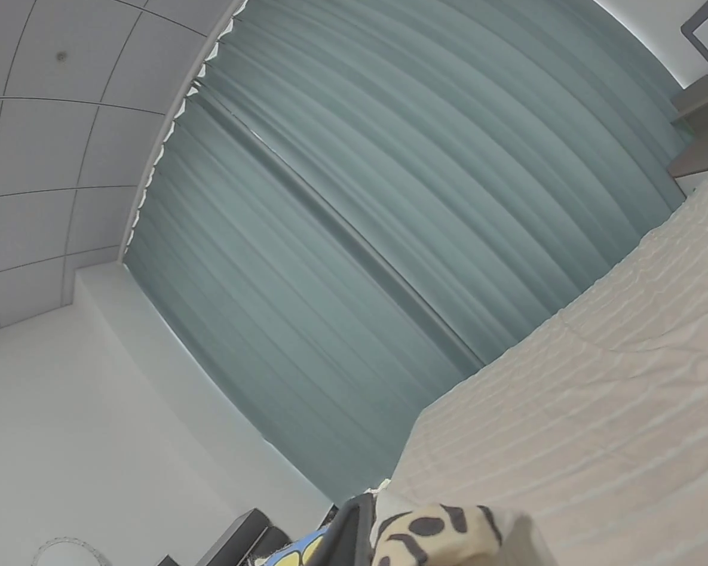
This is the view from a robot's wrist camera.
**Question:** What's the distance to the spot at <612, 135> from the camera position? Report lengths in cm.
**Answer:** 104.7 centimetres

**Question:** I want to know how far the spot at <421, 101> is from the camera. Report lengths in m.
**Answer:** 1.353 metres

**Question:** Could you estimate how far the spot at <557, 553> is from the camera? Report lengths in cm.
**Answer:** 28.8 centimetres

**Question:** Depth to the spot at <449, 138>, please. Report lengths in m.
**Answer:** 1.336 metres

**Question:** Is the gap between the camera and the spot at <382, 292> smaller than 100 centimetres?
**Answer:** No

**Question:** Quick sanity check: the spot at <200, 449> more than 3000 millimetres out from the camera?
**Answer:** No

